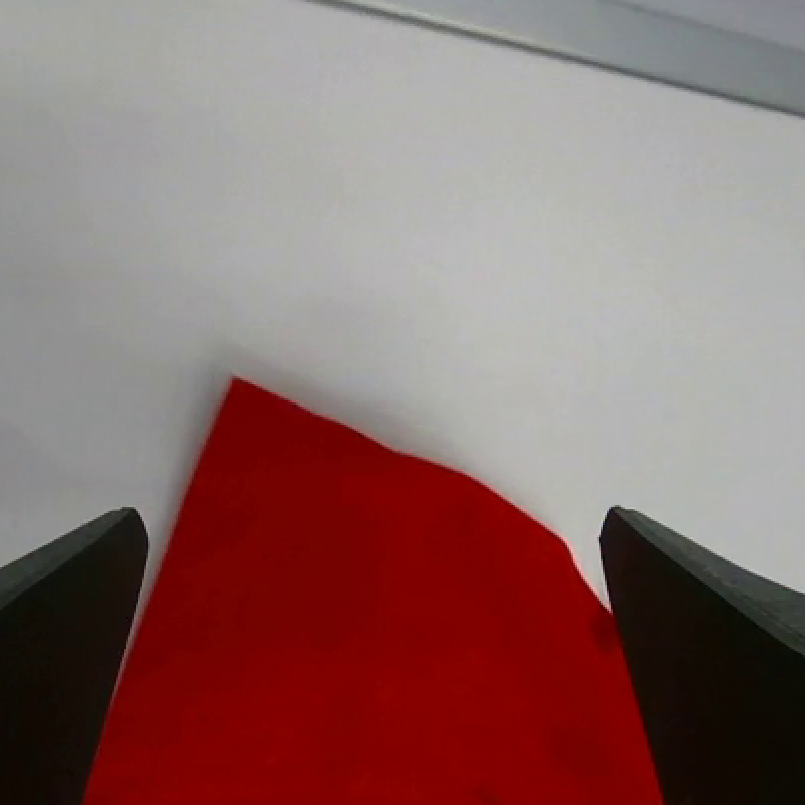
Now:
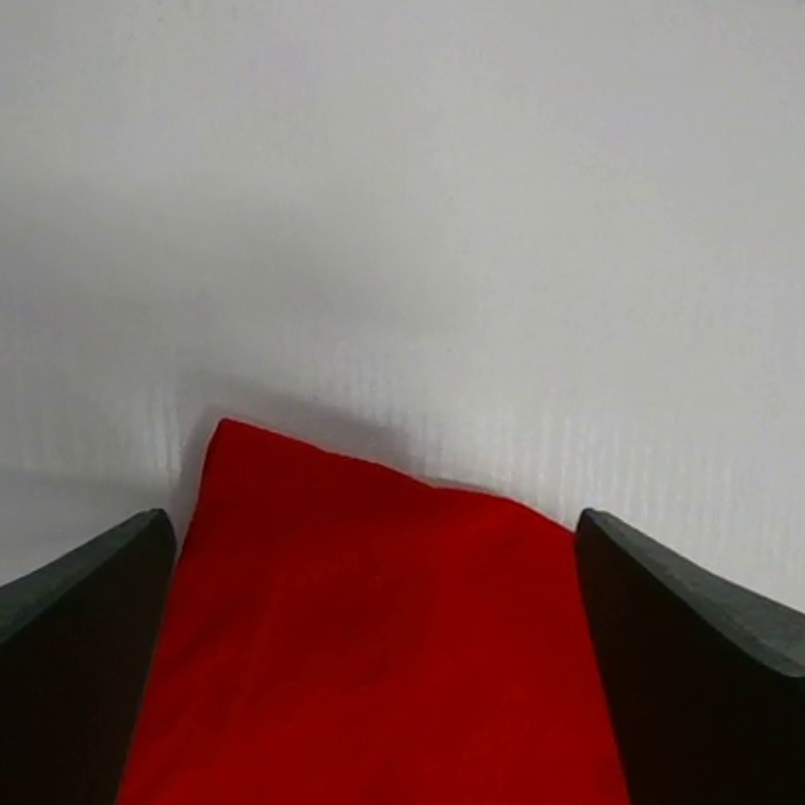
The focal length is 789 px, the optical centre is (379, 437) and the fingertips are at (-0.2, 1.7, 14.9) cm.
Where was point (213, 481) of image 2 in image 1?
[222, 427]
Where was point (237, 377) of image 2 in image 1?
[250, 351]
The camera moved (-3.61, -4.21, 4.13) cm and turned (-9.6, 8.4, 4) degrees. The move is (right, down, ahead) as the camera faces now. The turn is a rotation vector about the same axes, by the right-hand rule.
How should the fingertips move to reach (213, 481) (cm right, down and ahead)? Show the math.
In image 1: (222, 427)
Lens distortion: small
Without the rotation = (222, 427) rotated by (9.6, -8.4, -4) degrees = (88, 306)
Disparity in y = 306 - 481 = -175 px
Pixels from centre = 306 - 437 = -131 px
Depth = (focal length * move down - pixels from centre * move ahead) / disparity = (789 * (-4.21) - (-131) * 4.13) / (-175) = (-3321.69 - (-541.03)) / (-175) = -2780.66 / (-175) = 15.9 cm
Right of the camera = (x - centre x) * depth / focal length = (213 - 379) * 15.9 / 789 = -3.3 cm
Down from the camera = (y - centre y) * depth / focal length = (481 - 437) * 15.9 / 789 = 0.9 cm
Offset = (right, down, depth) - fingertips = (-3.3, 0.9, 15.9) - (-0.2, 1.7, 14.9) = (-3.1, -0.8, 1.0) cm
If I closed now, would that point be between the fingertips? maybe
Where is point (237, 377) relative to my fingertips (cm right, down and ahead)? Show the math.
In image 1: (250, 351)
Lens distortion: small
Without the rotation = (250, 351) rotated by (9.6, -8.4, -4) degrees = (110, 222)
Disparity in y = 222 - 377 = -155 px
Pixels from centre = 222 - 437 = -215 px
Depth = (focal length * move down - pixels from centre * move ahead) / disparity = (789 * (-4.21) - (-215) * 4.13) / (-155) = (-3321.69 - (-887.95)) / (-155) = -2433.74 / (-155) = 15.7 cm
Right of the camera = (x - centre x) * depth / focal length = (237 - 379) * 15.7 / 789 = -2.8 cm
Down from the camera = (y - centre y) * depth / focal length = (377 - 437) * 15.7 / 789 = -1.2 cm
Offset = (right, down, depth) - fingertips = (-2.8, -1.2, 15.7) - (-0.2, 1.7, 14.9) = (-2.6, -2.9, 0.8) cm
If I closed now, would that point be between the fingertips? no
